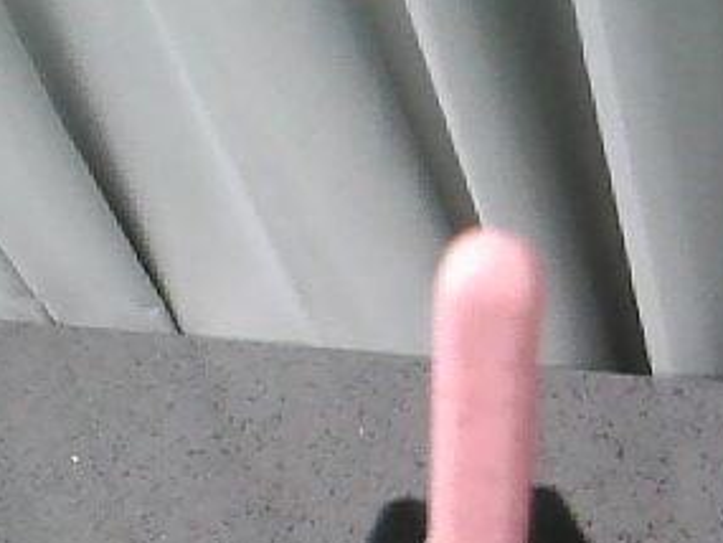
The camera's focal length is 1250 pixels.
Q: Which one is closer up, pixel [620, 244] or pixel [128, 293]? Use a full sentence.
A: Weighing pixel [620, 244] against pixel [128, 293] for camera distance, the nearer is pixel [620, 244].
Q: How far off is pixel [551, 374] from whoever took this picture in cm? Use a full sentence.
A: The camera is separated from pixel [551, 374] by 57.0 cm.
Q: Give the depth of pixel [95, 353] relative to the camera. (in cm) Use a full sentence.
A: The camera sees pixel [95, 353] at a depth of 71.2 cm.
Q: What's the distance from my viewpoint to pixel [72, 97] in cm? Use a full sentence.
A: The range from the camera to pixel [72, 97] is 65.0 cm.
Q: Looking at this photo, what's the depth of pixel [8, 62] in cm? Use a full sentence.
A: Relative to the camera, pixel [8, 62] sits at a depth of 64.3 cm.
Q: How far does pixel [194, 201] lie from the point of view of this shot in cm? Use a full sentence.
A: Measured from the camera, pixel [194, 201] is 64.2 cm away.
